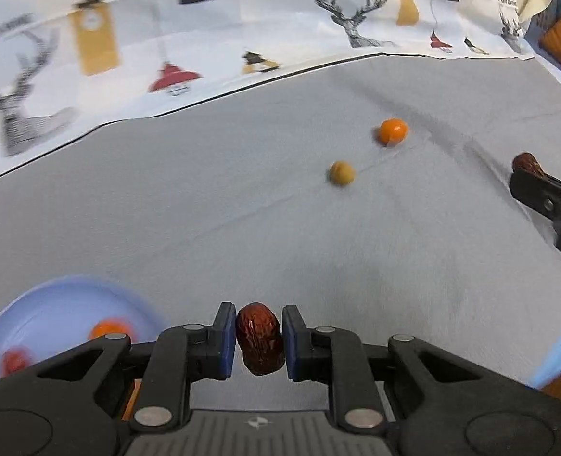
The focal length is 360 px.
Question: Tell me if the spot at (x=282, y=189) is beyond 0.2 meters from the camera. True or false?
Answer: true

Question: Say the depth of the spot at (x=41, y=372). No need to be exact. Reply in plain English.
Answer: 0.07 meters from the camera.

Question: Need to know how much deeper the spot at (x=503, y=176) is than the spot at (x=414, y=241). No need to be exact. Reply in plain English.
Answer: I'd say 0.07 meters.

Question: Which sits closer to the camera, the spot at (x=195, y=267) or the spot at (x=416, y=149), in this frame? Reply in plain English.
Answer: The closer one is the spot at (x=195, y=267).

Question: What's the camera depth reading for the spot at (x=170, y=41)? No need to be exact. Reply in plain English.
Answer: 0.49 meters.

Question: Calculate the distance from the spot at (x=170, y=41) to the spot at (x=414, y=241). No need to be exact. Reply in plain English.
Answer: approx 0.46 meters

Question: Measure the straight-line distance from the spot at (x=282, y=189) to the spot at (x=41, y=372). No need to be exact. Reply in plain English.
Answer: Straight line: 0.34 meters.

